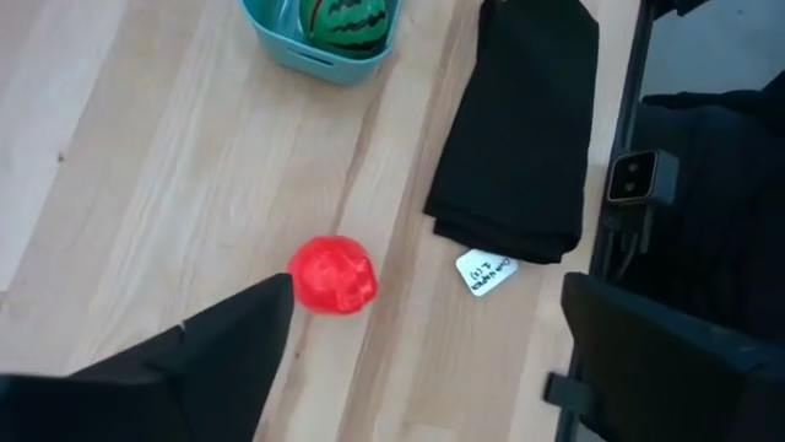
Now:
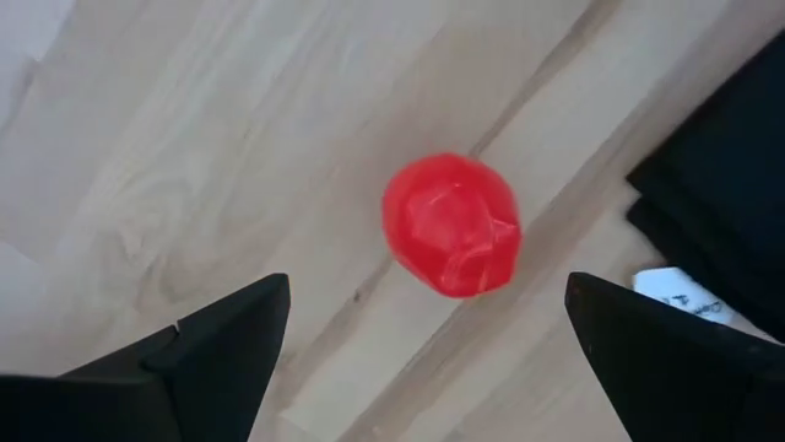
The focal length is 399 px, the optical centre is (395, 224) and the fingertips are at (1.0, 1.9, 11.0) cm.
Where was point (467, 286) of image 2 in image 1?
[355, 303]
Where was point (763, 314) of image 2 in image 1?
[527, 254]
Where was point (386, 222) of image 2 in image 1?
[295, 291]
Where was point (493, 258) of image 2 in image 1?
[360, 281]
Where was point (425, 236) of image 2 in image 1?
[319, 286]
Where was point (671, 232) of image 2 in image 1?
[461, 231]
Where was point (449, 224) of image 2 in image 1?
[329, 274]
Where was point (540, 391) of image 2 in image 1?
[442, 362]
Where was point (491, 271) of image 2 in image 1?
[363, 289]
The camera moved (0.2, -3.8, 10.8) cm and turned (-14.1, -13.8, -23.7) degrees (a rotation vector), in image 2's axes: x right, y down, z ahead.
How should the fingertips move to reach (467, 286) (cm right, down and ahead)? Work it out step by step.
Match in image 1: (355, 303)
Lens distortion: small
Without the rotation = (355, 303) rotated by (14.1, 13.8, 23.7) degrees = (441, 203)
Parallax in y = 203 - 286 = -83 px
Pixels from centre = 203 - 224 = -21 px
Depth = (focal length * move down - pixels from centre * move ahead) / parallax = (399 * (-3.8) - (-21) * 10.8) / (-83) = (-1516.2 - (-226.8)) / (-83) = -1289.4 / (-83) = 15.5 cm
Right of the camera = (x - centre x) * depth / focal length = (467 - 395) * 15.5 / 399 = 2.8 cm
Down from the camera = (y - centre y) * depth / focal length = (286 - 224) * 15.5 / 399 = 2.4 cm
Offset = (right, down, depth) - fingertips = (2.8, 2.4, 15.5) - (1.0, 1.9, 11.0) = (1.8, 0.5, 4.5) cm
Is that point where the fingertips would close? no
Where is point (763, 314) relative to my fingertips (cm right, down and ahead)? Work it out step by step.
Match in image 1: (527, 254)
Lens distortion: small
Without the rotation = (527, 254) rotated by (14.1, 13.8, 23.7) degrees = (636, 233)
Parallax in x = 636 - 763 = -127 px
Pixels from centre = 636 - 395 = 241 px
Depth = (focal length * move right - pixels from centre * move ahead) / parallax = (399 * 0.2 - 241 * 10.8) / (-127) = (79.8 - 2602.8) / (-127) = -2523 / (-127) = 19.9 cm
Right of the camera: about 18.6 cm
Down from the camera: about 4.5 cm
Offset = (right, down, depth) - fingertips = (18.6, 4.5, 19.9) - (1.0, 1.9, 11.0) = (17.6, 2.6, 8.9) cm
Is that point where the fingertips would close? no
